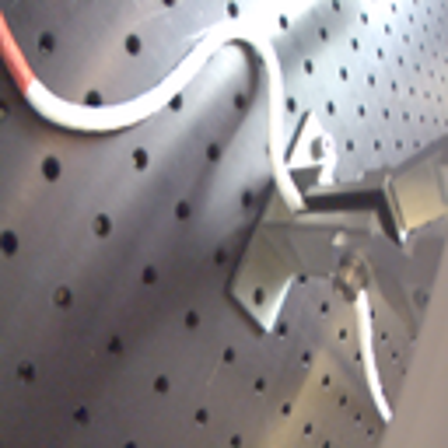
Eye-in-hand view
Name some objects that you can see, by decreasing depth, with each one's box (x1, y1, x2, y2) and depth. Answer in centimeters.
silver metal bracket: [231, 112, 336, 332]; 17.5 cm
white cable: [24, 21, 304, 214]; 11.8 cm

